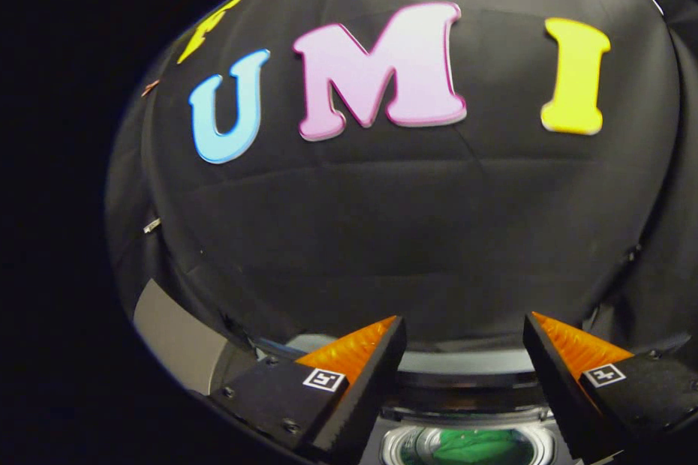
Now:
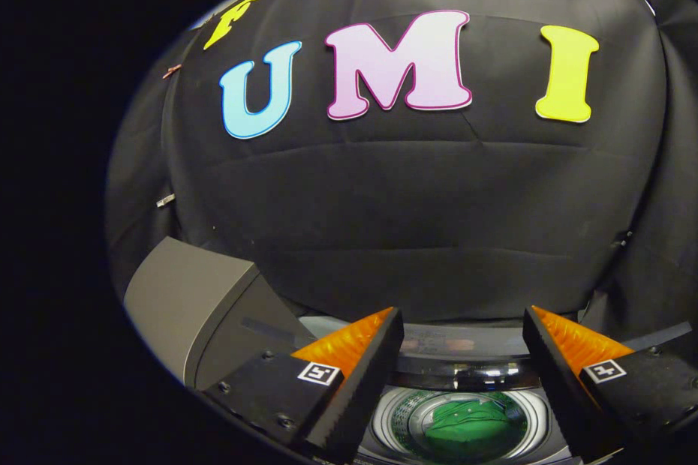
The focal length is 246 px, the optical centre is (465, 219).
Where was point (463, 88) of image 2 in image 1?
[455, 96]
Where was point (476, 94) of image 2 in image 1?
[470, 103]
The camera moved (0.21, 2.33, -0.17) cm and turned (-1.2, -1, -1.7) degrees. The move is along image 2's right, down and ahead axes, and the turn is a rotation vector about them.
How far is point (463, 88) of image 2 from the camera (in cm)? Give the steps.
Same point in image 1: (455, 96)
Lens distortion: too large to triangulate
Estimated depth ~ 52.9 cm
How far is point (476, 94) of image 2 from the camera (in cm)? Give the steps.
Same point in image 1: (470, 103)
Lens distortion: too large to triangulate
Estimated depth ~ 53.8 cm
